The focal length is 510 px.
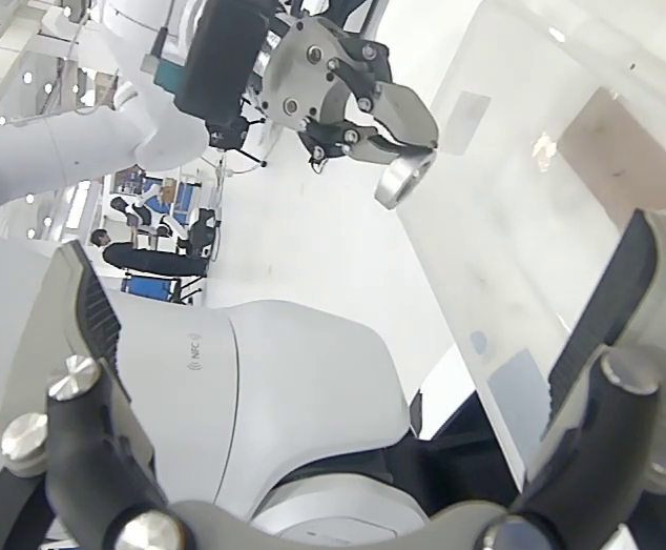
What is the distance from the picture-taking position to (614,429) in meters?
0.07

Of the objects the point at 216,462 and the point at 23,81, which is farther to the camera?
the point at 23,81

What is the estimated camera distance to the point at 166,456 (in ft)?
1.44

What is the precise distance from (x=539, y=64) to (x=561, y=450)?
43.4 centimetres

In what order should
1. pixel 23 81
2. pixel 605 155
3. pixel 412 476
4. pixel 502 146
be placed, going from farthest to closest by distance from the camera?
pixel 23 81
pixel 412 476
pixel 502 146
pixel 605 155

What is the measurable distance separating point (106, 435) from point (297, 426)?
41.9 centimetres

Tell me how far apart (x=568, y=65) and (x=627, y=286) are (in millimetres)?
379

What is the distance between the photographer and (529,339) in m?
0.41

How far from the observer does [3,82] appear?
4721mm

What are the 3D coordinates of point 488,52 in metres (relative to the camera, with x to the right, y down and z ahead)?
(0.134, -0.183, 0.391)

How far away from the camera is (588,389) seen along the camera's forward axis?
78 millimetres

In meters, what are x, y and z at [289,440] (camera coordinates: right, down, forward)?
(-0.033, 0.147, 0.477)

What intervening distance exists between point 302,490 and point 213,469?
89 mm

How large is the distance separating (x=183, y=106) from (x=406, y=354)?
4.941 feet

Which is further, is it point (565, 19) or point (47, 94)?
point (47, 94)

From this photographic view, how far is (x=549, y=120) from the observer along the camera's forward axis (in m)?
0.41

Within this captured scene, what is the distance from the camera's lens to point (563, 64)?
0.40 metres

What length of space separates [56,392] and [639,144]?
0.38 meters

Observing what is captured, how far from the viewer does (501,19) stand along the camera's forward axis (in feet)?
1.22

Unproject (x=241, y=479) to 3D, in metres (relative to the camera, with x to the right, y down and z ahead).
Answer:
(-0.075, 0.177, 0.463)

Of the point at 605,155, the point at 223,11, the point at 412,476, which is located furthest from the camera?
the point at 412,476

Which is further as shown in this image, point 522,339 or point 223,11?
point 522,339

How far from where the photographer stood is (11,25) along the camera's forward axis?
4858mm
